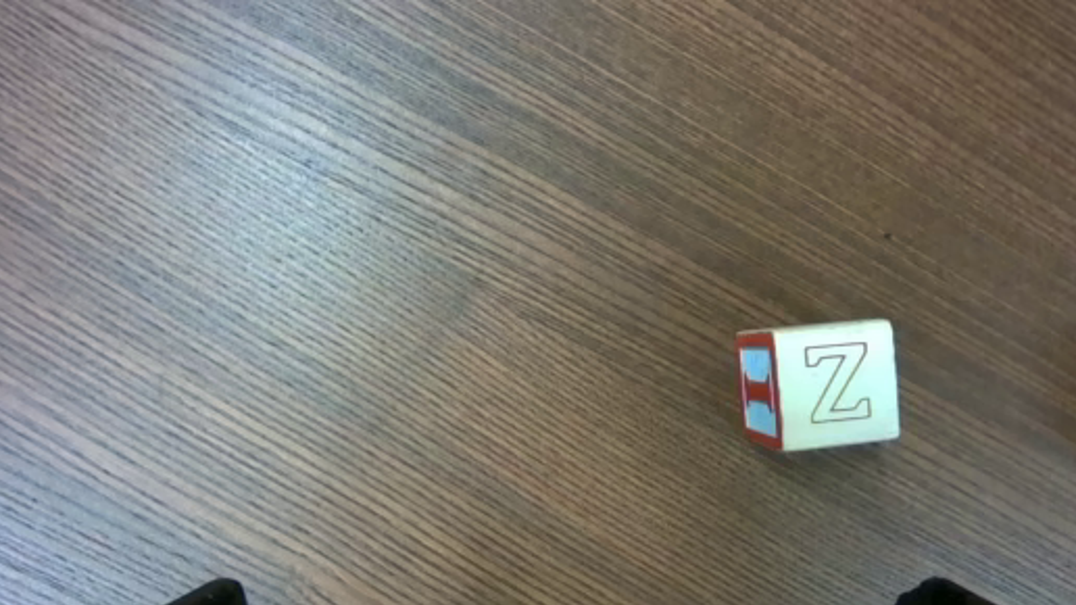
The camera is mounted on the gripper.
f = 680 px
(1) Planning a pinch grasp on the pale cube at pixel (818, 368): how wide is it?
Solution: Approx. 1.5 inches
